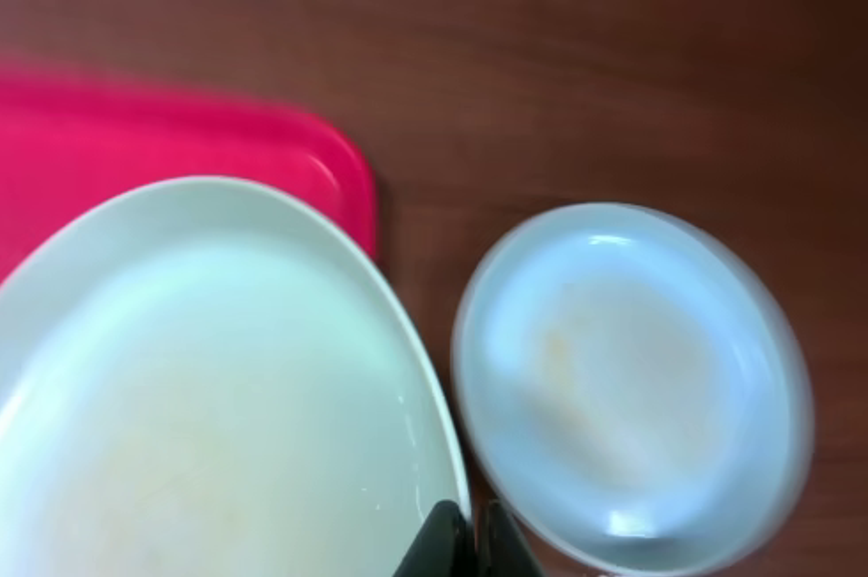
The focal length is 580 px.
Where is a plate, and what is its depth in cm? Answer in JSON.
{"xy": [635, 383], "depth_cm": 30.0}
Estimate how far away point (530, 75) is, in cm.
37.2
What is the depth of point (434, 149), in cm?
33.2
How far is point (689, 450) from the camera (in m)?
0.294
